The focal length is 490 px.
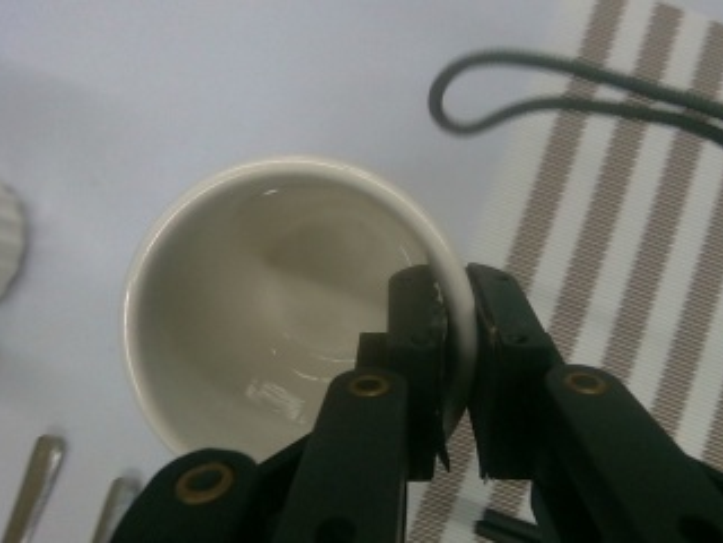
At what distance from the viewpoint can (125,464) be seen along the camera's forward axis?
18.6 cm

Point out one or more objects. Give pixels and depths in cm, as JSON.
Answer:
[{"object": "striped placemat", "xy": [717, 227], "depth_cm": 17.4}, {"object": "small cream cup", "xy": [265, 306], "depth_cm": 15.4}]

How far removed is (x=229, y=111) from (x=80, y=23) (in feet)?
0.234

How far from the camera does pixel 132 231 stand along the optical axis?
0.194 m

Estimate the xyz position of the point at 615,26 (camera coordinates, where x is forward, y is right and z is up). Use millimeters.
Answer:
(184, 100, 96)

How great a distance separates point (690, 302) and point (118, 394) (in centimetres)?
21.5

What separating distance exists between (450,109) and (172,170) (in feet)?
0.359

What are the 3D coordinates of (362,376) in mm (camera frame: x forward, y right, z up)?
(73, 0, -16)

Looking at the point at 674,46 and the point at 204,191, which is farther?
the point at 674,46

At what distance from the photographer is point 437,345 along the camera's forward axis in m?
0.077

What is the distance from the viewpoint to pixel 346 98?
0.191 meters

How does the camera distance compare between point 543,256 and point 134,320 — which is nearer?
point 134,320

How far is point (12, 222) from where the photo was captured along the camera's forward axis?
188 mm

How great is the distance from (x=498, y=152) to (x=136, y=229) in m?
0.141

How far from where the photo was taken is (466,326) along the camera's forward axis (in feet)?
0.298

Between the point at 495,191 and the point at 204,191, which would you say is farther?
the point at 495,191

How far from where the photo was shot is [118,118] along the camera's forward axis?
199mm

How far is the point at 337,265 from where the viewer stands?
156mm
